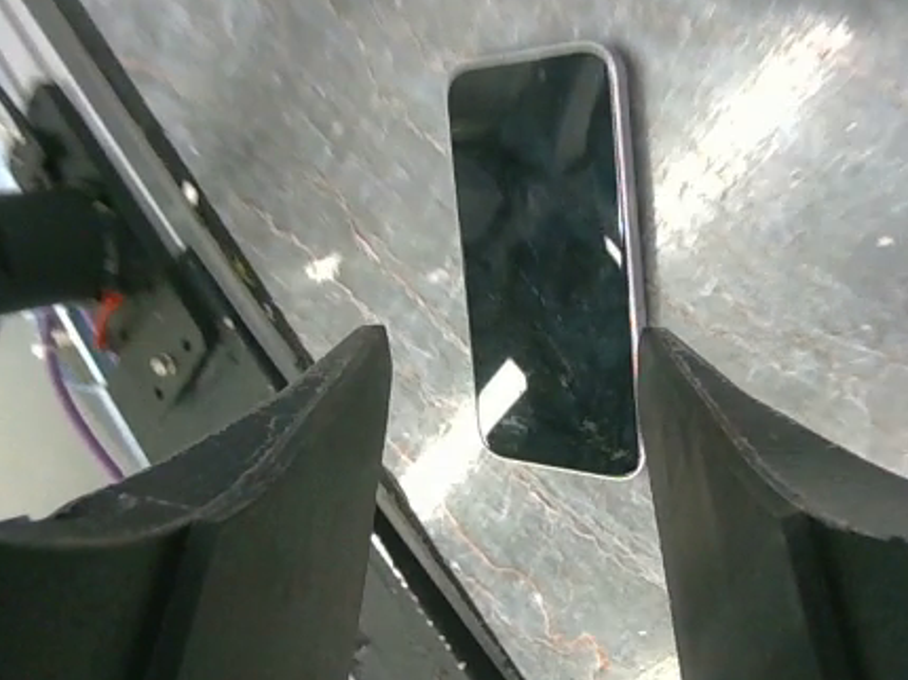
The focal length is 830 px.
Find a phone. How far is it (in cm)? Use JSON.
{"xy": [545, 262], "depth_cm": 28.8}
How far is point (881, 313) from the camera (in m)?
0.235
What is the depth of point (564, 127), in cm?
27.6
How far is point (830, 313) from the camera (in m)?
0.243
